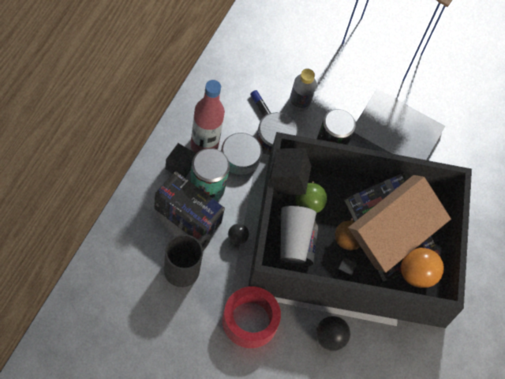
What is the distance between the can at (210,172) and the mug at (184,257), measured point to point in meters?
0.18
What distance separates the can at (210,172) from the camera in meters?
1.97
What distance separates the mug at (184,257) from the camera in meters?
2.00
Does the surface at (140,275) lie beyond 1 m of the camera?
Yes.
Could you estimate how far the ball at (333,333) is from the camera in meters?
1.90
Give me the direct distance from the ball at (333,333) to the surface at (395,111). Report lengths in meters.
0.54
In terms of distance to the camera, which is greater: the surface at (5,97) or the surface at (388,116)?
surface at (5,97)
